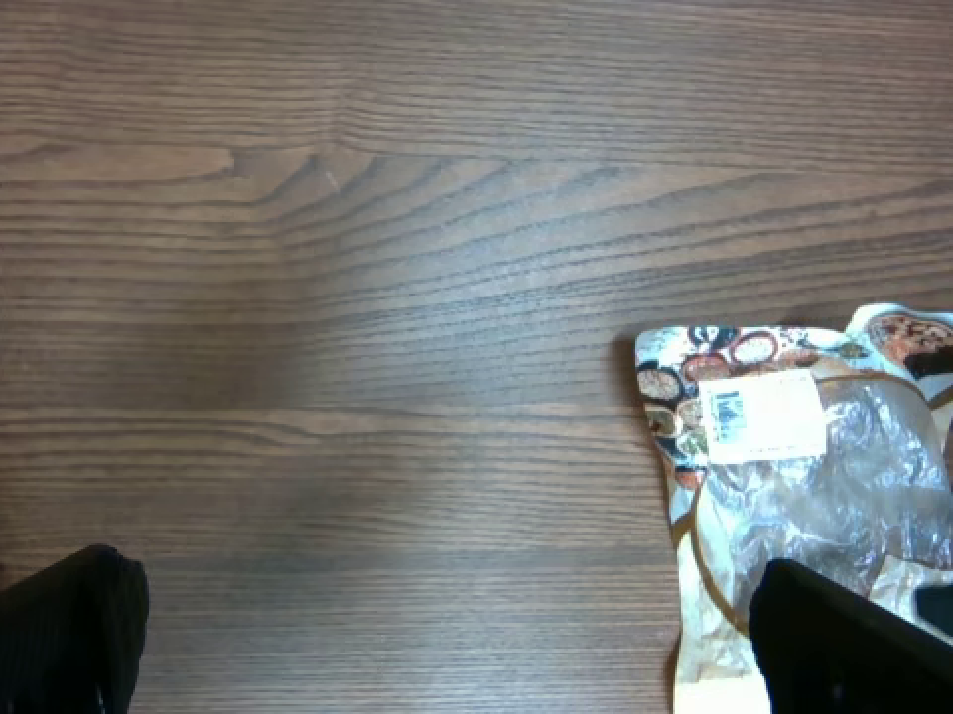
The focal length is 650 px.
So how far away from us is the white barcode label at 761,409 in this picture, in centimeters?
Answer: approximately 28.8 cm
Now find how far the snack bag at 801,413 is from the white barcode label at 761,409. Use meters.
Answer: approximately 0.017 m
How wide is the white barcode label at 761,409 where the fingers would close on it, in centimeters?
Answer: approximately 5.1 cm
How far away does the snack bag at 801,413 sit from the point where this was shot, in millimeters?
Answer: approximately 286 mm
